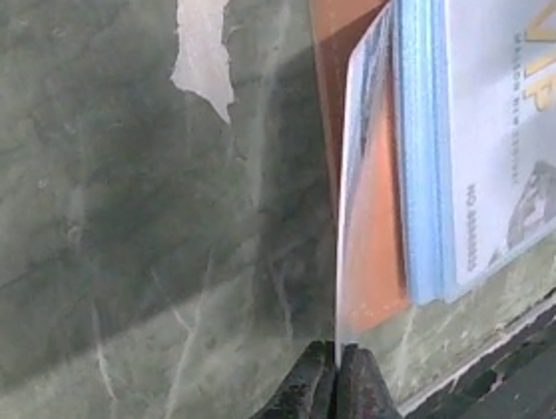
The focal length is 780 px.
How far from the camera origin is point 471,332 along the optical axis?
0.223 metres

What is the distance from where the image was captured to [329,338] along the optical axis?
0.189 meters

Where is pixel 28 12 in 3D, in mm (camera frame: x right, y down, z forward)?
(-37, -29, 125)

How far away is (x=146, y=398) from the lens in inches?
6.50

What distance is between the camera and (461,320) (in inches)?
8.58

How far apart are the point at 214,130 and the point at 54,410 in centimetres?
6.2

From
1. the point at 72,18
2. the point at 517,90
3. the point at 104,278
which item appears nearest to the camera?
the point at 72,18

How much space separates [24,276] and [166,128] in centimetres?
3.5

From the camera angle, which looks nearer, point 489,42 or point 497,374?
point 489,42

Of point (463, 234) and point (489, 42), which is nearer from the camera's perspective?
point (489, 42)

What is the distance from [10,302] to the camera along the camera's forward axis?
5.52 inches

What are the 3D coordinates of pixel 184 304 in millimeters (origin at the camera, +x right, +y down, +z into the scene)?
(-19, 19, 161)

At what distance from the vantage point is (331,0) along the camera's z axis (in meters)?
0.151

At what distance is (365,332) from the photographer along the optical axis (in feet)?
0.643

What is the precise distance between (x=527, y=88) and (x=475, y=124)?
0.055 ft

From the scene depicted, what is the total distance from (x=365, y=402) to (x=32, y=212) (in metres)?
0.066

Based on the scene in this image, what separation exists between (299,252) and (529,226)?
66 millimetres

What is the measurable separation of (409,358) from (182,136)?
9.9 centimetres

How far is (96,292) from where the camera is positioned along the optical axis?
0.489 ft

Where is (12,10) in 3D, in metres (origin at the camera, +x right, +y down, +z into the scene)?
(-0.039, -0.029, 0.123)

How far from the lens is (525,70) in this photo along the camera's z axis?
17.1 centimetres

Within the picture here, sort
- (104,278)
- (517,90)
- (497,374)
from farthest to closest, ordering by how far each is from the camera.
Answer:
(497,374) > (517,90) > (104,278)

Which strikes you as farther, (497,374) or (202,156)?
(497,374)
